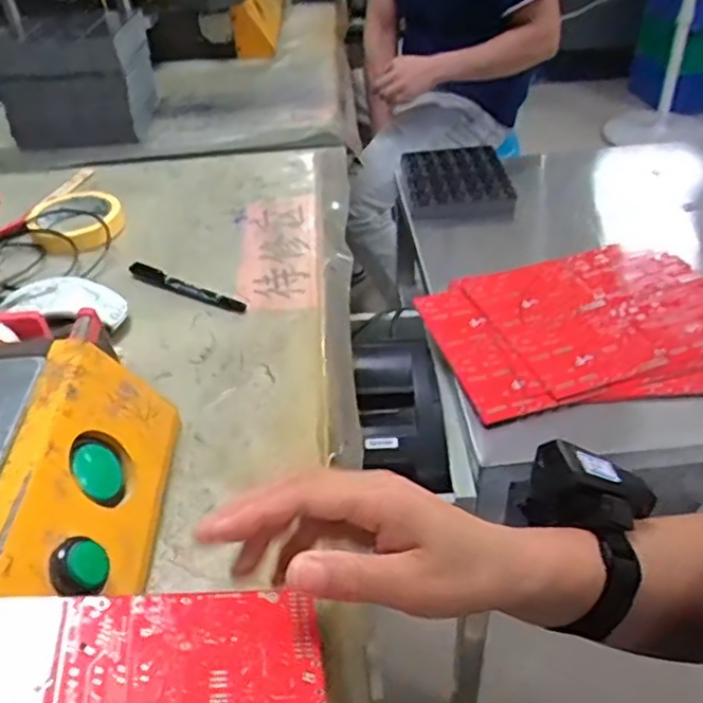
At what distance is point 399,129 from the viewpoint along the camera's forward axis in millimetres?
1417

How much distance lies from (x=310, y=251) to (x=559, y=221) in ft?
2.23

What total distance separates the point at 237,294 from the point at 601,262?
44.4 cm

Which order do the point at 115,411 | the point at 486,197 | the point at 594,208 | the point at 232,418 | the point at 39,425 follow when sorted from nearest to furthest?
the point at 39,425
the point at 115,411
the point at 232,418
the point at 486,197
the point at 594,208

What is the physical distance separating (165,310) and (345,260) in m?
0.18

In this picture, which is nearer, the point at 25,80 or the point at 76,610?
the point at 76,610

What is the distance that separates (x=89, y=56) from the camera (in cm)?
81.6

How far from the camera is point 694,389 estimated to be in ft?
2.09

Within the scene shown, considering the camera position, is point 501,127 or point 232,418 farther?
point 501,127

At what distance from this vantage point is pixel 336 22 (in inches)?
48.00

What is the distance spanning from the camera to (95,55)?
815 mm

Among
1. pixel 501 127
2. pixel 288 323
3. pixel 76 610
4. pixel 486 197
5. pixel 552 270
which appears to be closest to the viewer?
pixel 76 610

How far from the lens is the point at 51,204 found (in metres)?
0.73

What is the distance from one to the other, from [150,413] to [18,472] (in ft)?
0.36

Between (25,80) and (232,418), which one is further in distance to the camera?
(25,80)

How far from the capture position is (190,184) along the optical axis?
2.612ft

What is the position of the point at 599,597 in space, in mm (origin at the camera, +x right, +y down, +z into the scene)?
(129, 128, 347)

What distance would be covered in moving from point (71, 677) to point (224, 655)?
0.192 feet

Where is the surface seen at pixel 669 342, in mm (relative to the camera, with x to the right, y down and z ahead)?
(321, -9, 677)

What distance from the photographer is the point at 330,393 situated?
51.3cm

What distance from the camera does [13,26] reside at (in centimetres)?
103.3

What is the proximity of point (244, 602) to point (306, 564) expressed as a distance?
0.129ft

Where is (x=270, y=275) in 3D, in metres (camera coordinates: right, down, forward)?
(-0.076, -0.071, 0.628)
